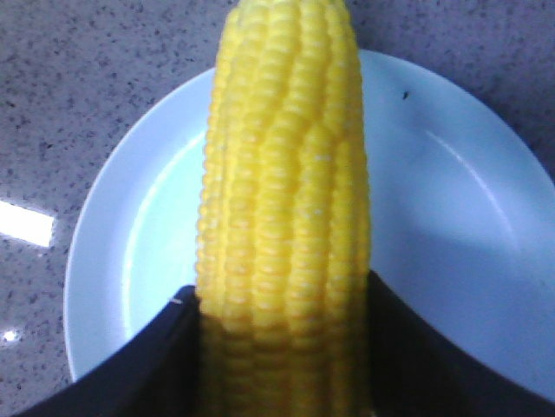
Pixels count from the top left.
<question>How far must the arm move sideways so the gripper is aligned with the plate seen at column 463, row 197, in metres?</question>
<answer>0.064 m to the right</answer>
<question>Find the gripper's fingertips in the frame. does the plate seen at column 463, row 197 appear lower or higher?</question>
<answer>higher</answer>
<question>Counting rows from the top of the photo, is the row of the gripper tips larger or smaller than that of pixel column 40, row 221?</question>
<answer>larger</answer>
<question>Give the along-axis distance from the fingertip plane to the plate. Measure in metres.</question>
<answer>0.047 m</answer>
